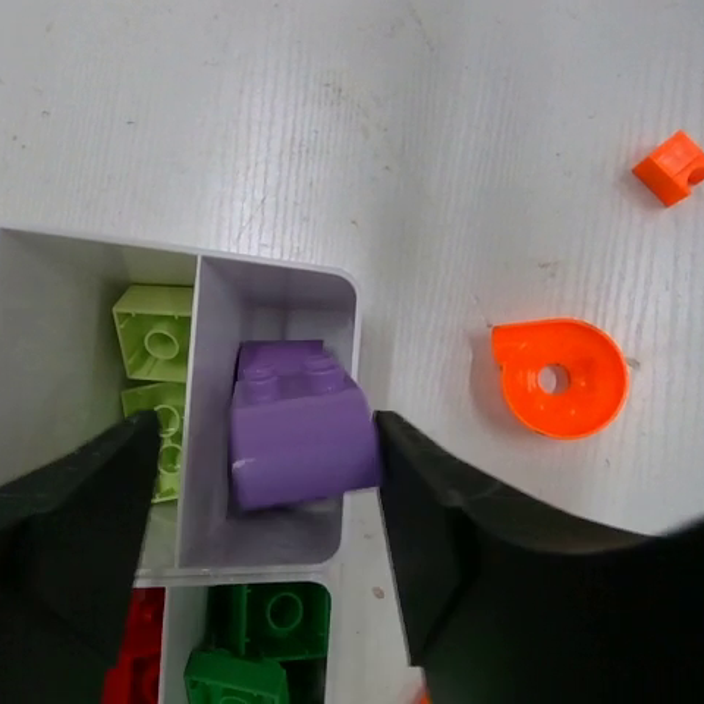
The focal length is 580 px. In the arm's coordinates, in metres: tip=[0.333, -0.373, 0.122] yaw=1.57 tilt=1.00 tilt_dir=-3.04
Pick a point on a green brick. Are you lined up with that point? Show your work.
Green brick: pixel (219, 678)
Where the gripper would land if lowered straight down: (261, 422)
Gap right in the picture ≈ -0.021 m
Gap up in the picture ≈ -0.080 m
Picture right, in the arm's axes = (cos(yaw), sin(yaw)) = (cos(1.57), sin(1.57)) = (0.001, 1.000)
Picture up, in the arm's axes = (-sin(yaw), cos(yaw)) = (-1.000, 0.001)
Move = gap right × picture right + gap up × picture up = -0.021 × (0.001, 1.000) + (-0.080) × (-1.000, 0.001) = (0.080, -0.021) m
New position = tip + move = (0.333, -0.373) + (0.080, -0.021) = (0.413, -0.394) m
Length of the move = √(0.080² + (-0.021)²) = 0.083 m
Lined up (within 0.02 m)? 0.083 ≥ 0.02, so no
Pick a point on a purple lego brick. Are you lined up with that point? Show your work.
Purple lego brick: pixel (304, 440)
Where the gripper would land if lowered straight down: (261, 422)
Gap right in the picture ≈ 0.013 m
Gap up in the picture ≈ -0.004 m
Picture right, in the arm's axes = (cos(yaw), sin(yaw)) = (cos(1.57), sin(1.57)) = (0.001, 1.000)
Picture up, in the arm's axes = (-sin(yaw), cos(yaw)) = (-1.000, 0.001)
Move = gap right × picture right + gap up × picture up = 0.013 × (0.001, 1.000) + (-0.004) × (-1.000, 0.001) = (0.004, 0.013) m
New position = tip + move = (0.333, -0.373) + (0.004, 0.013) = (0.337, -0.360) m
Length of the move = √(0.004² + 0.013²) = 0.014 m
Lined up (within 0.02 m)? 0.014 < 0.02, so yes
